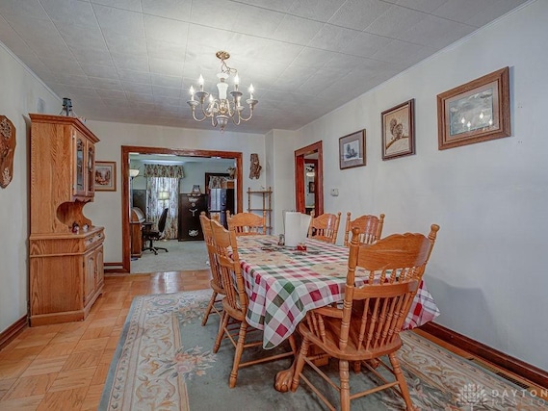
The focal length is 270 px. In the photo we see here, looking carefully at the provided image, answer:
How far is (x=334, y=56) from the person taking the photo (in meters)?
2.47

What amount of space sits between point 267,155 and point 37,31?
11.9ft

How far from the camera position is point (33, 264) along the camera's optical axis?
8.04 ft

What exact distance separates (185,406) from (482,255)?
88.3 inches

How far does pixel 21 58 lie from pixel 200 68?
1589mm

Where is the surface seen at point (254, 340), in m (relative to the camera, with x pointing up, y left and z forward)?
(-1.09, 0.16, 2.21)

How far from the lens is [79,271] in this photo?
99.9 inches

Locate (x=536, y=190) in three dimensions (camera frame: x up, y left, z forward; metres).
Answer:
(0.10, -1.66, 1.82)

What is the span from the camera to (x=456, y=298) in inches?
90.0

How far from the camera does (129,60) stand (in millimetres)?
2413

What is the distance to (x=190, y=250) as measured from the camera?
6461 millimetres

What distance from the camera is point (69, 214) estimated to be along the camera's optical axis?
3161 mm

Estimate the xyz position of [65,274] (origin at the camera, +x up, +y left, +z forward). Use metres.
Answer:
(-0.66, 1.98, 2.52)

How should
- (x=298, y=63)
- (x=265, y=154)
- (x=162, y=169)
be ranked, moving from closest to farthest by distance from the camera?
(x=298, y=63)
(x=265, y=154)
(x=162, y=169)

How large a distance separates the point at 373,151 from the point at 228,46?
6.35 feet

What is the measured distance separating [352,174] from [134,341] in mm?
2974

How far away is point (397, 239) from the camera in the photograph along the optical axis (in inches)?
47.8

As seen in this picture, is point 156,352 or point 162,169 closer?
point 156,352

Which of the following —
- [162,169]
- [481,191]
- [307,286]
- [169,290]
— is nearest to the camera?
[307,286]

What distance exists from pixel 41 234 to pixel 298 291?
2603mm

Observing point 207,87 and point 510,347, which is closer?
point 510,347

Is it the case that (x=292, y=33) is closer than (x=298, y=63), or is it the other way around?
(x=292, y=33)

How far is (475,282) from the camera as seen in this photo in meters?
2.16
